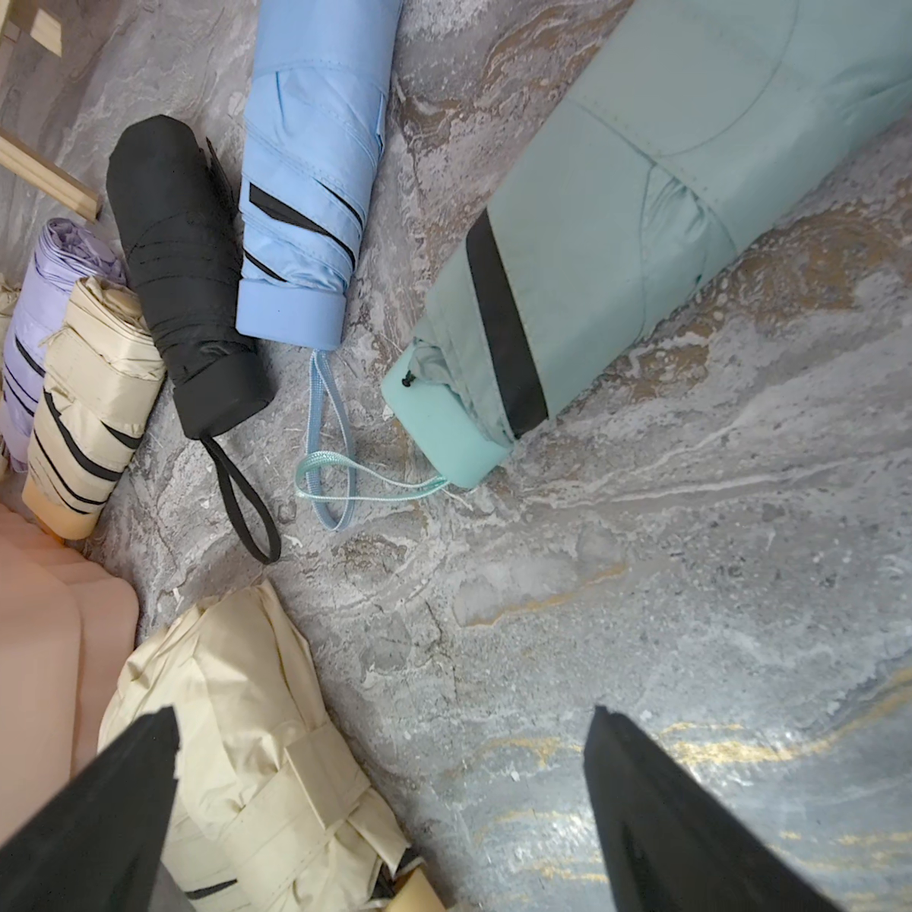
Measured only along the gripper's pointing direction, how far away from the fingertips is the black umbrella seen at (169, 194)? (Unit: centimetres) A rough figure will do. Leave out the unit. 22
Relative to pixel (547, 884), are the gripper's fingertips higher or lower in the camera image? higher
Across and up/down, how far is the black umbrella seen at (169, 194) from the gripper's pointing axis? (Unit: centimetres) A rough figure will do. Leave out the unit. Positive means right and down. -11, -8
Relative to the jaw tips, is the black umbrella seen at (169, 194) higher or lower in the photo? higher
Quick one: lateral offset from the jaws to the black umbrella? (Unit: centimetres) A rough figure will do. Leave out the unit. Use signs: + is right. -11
